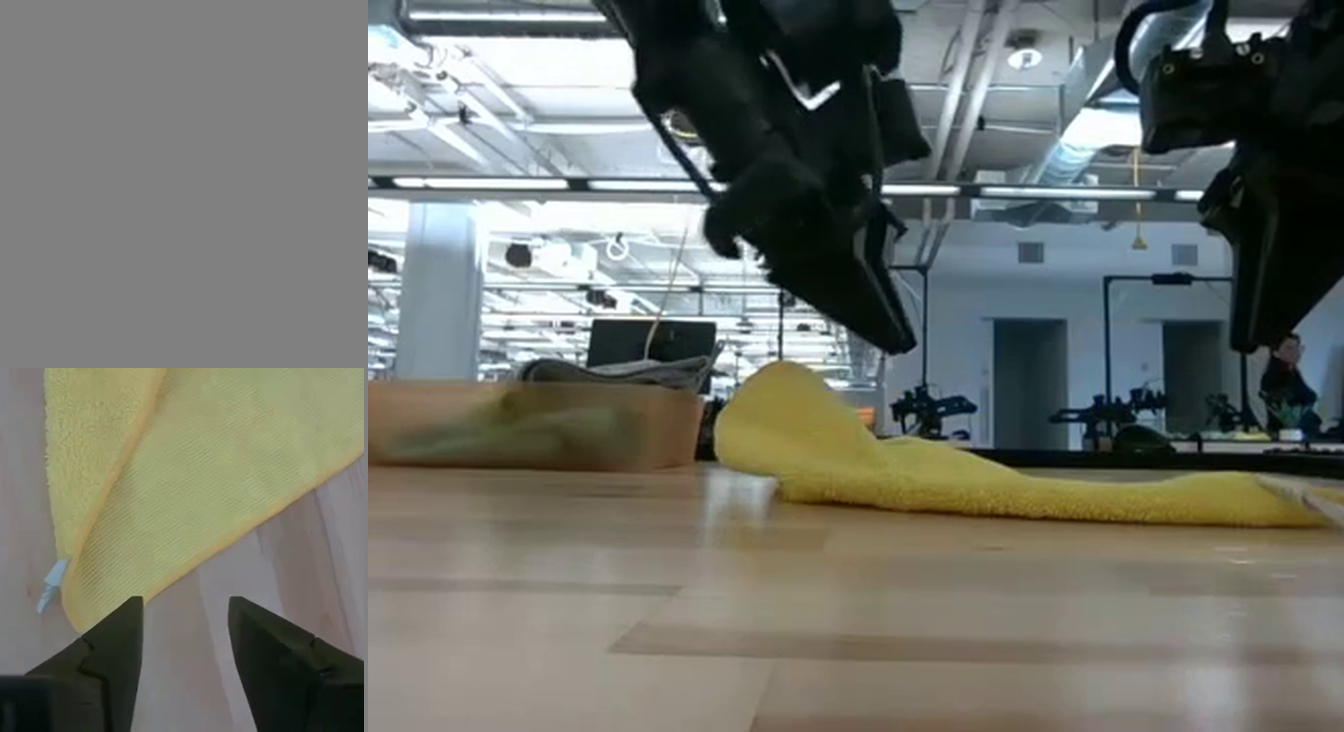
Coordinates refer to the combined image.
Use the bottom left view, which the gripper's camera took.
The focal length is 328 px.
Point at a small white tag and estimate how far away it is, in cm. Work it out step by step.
Pixel: (55, 585)
Endpoints: (37, 611), (63, 559)
Size in pixels = sqrt((63 - 37)^2 + (611 - 559)^2) = 58 px
Actual size: about 3.3 cm
Distance from the camera = focal length * actual size / size in pixels = 328 * 3.3 / 58 = 18.7 cm
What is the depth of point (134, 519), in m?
0.18
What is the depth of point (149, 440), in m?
0.18
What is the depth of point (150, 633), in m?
0.19
